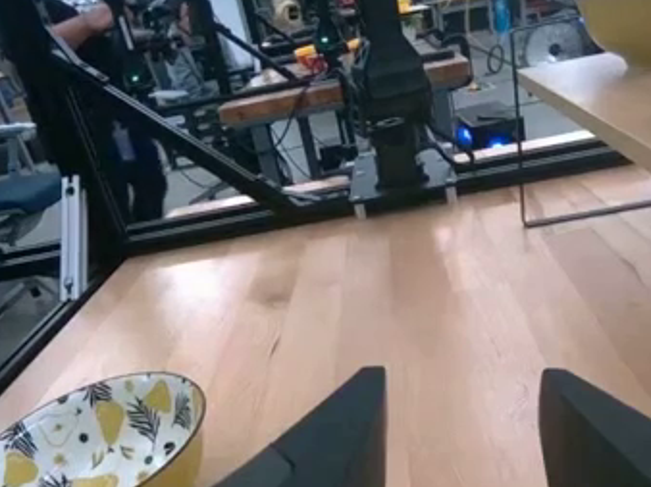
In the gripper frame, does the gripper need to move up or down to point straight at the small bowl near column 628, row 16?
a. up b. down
a.
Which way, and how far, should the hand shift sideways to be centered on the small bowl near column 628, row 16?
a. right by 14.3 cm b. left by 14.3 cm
a.
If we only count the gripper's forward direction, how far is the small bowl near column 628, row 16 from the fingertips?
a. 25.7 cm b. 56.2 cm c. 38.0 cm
c.
